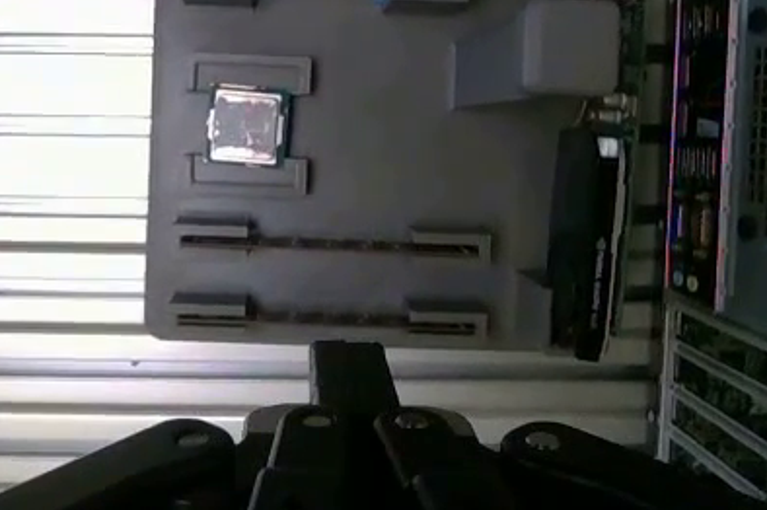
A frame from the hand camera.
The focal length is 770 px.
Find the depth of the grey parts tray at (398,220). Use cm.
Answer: around 36.7 cm
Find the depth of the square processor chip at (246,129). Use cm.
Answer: around 35.4 cm
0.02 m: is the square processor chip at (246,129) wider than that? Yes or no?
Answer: yes
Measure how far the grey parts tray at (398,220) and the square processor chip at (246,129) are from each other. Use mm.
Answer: around 84 mm
